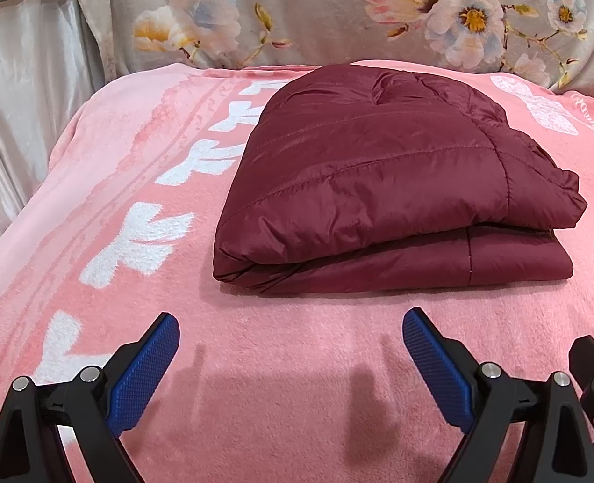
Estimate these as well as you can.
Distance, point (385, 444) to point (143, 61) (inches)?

Roughly 32.2 inches.

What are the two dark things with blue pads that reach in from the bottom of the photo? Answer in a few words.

The gripper's fingers

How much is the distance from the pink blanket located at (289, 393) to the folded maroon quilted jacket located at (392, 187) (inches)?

Roughly 4.6 inches.

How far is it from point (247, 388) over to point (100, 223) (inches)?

Roughly 9.8 inches.

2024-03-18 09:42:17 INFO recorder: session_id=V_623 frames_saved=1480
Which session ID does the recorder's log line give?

The session ID is V_623.

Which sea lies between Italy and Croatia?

The Adriatic Sea lies between Italy and Croatia.

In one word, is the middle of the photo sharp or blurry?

Sharp

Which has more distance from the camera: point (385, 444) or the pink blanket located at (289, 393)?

The pink blanket located at (289, 393).

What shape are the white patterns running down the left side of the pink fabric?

They are shaped like ribbon bows.

